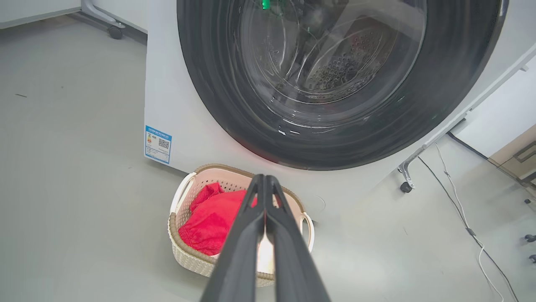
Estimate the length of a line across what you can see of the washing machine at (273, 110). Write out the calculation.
True size ≈ 63.4 cm
Edges: (145, 110), (467, 110)
Apparent size = 467 - 145 = 322 px
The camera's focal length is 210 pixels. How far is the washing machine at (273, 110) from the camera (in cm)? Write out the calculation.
Depth = focal length × true size / apparent size = 210 × 63.4 / 322 = 41.3 cm
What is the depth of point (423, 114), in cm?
34.7
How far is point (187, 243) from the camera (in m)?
0.378
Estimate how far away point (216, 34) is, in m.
0.326
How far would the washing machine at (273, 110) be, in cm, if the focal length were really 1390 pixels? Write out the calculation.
Depth = focal length × true size / apparent size = 1390 × 63.4 / 322 = 273.7 cm
